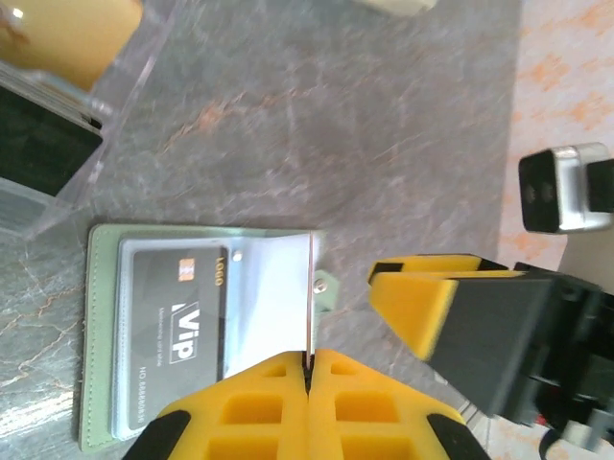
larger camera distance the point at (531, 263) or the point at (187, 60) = point at (531, 263)
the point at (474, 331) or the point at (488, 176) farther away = point at (488, 176)
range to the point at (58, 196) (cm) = 12
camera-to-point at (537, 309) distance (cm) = 14
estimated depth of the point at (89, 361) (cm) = 17
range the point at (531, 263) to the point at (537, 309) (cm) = 58
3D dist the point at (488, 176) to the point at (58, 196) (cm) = 56
